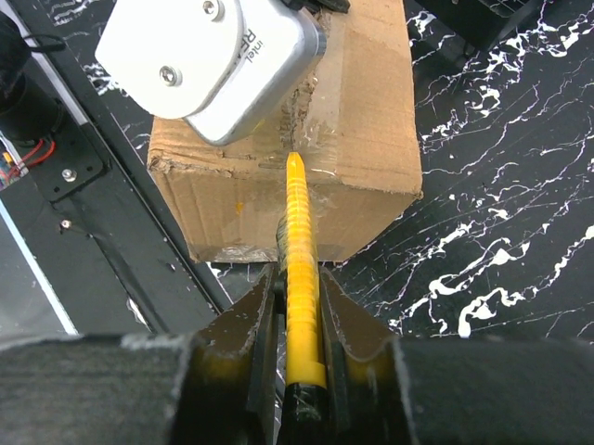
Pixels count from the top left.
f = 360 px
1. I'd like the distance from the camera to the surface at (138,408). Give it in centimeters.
It's about 3.0 cm away.
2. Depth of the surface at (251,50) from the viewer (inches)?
It's roughly 3.5 in from the lens.
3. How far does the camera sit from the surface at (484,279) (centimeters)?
About 37.1 cm from the camera.
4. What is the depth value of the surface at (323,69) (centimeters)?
Looks like 19.9 cm.
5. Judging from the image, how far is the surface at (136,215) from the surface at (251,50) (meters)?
Straight line: 0.343 m.
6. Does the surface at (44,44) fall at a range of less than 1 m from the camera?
yes
